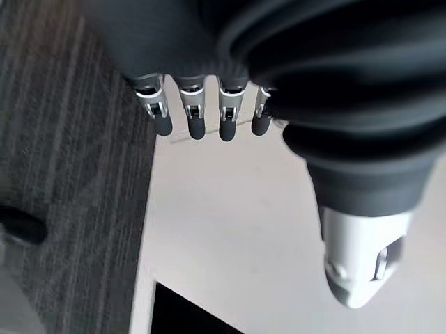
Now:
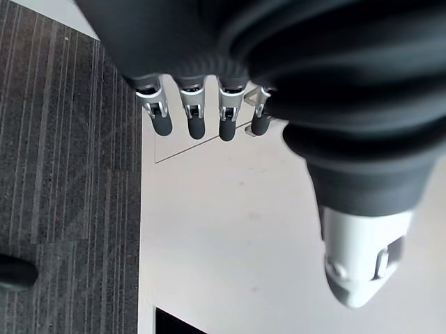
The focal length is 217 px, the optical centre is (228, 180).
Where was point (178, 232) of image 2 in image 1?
[188, 213]
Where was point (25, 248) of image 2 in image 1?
[38, 205]
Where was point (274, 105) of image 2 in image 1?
on the gripper
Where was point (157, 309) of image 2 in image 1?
[157, 285]
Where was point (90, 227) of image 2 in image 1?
[102, 195]
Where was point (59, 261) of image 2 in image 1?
[69, 224]
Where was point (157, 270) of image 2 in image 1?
[161, 246]
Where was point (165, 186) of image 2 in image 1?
[180, 166]
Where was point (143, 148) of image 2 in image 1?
hidden
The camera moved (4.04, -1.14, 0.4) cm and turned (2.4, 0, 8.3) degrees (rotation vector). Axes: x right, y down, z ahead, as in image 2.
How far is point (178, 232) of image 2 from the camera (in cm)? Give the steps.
In image 1: (188, 213)
Lens distortion: small
With the camera's turn undone = (188, 213) rotated by (-2.4, 0, -8.3) degrees = (194, 228)
Parallax in x = 194 - 178 = 16 px
Pixels from centre = 194 - 228 = -34 px
Depth = (focal length · move right - pixels from centre · move ahead) / parallax = (217 · 4.04 - (-34) · 0.4) / 16 = (876.68 - (-13.6)) / 16 = 890.28 / 16 = 55.6 cm
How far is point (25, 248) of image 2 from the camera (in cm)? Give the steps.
In image 1: (38, 205)
Lens distortion: small
With the camera's turn undone = (38, 205) rotated by (-2.4, 0, -8.3) degrees = (43, 242)
Parallax in x = 43 - 25 = 18 px
Pixels from centre = 43 - 228 = -185 px
Depth = (focal length · move right - pixels from centre · move ahead) / parallax = (217 · 4.04 - (-185) · 0.4) / 18 = (876.68 - (-74)) / 18 = 950.68 / 18 = 52.8 cm
